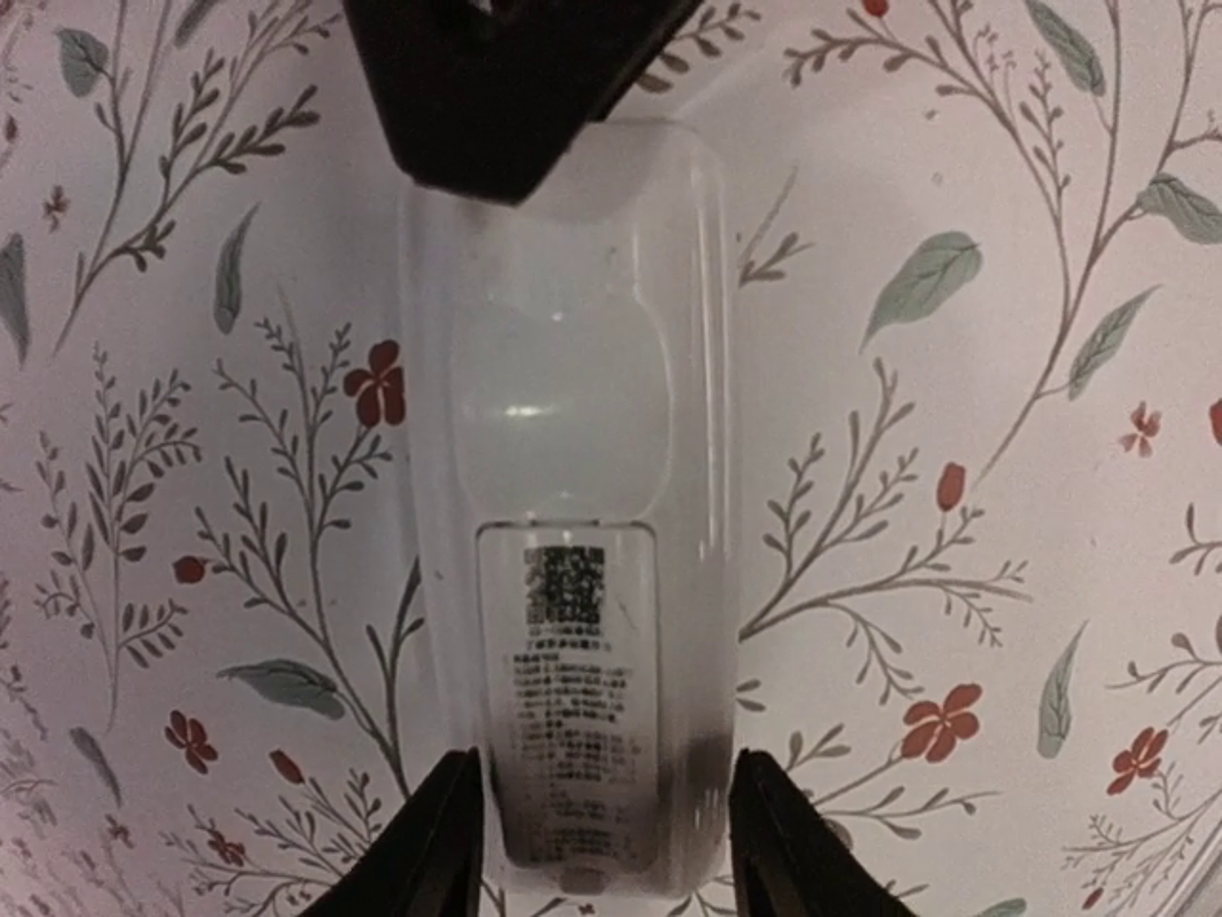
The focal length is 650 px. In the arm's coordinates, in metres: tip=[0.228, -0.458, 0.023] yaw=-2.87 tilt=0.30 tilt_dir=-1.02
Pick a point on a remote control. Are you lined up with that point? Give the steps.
Remote control: pixel (564, 478)
Spot straight below the gripper: (607, 786)
Gap right in the picture ≈ -0.006 m
Gap up in the picture ≈ 0.049 m
Picture right, in the arm's axes = (cos(yaw), sin(yaw)) = (cos(-2.87), sin(-2.87)) = (-0.963, -0.268)
Picture up, in the arm's axes = (-sin(yaw), cos(yaw)) = (0.268, -0.963)
Move = gap right · picture right + gap up · picture up = -0.006 · (-0.963, -0.268) + 0.049 · (0.268, -0.963) = (0.019, -0.046) m
Goal = tip + move = (0.228, -0.458) + (0.019, -0.046) = (0.247, -0.504) m
Length of the move = √(0.019² + (-0.046)²) = 0.050 m
Lined up (within 0.02 m)? 0.050 ≥ 0.02, so no
